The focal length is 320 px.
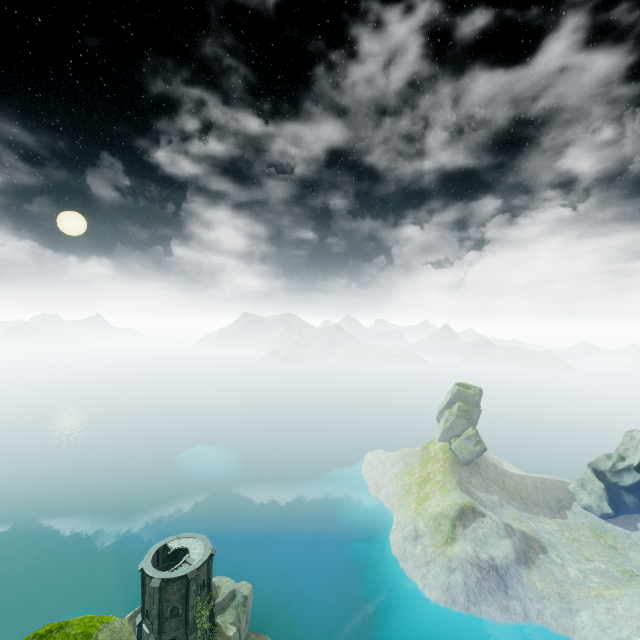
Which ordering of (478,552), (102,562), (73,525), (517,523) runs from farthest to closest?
(73,525) > (102,562) > (517,523) > (478,552)

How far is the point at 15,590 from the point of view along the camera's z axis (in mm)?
58688

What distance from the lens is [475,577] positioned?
47656mm

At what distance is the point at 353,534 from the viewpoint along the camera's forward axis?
2672 inches

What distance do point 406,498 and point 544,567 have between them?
25.4 m

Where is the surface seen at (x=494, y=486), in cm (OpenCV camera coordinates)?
(3752, 3580, 6881)

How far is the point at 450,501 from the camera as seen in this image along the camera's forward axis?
59781mm

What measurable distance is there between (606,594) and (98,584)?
85240mm

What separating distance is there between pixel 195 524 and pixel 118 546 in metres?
16.0

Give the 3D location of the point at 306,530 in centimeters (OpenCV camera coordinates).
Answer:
(-311, 4855, 7381)

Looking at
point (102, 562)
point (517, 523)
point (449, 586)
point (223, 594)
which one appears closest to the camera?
point (223, 594)

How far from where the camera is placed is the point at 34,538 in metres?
70.2

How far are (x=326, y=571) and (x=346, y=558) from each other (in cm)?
456

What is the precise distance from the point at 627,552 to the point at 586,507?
8694 mm

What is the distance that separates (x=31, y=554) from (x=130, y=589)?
2455cm

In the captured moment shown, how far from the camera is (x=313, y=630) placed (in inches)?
1934

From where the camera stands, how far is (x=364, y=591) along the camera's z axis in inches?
2093

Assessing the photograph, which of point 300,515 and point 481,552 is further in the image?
point 300,515

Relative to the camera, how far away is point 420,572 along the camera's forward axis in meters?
50.9

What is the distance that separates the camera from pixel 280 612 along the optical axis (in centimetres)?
5338

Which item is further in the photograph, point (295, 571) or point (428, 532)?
point (295, 571)

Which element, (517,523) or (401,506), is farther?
(401,506)

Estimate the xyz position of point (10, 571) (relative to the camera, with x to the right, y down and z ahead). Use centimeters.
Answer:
(-6045, 4912, 6250)
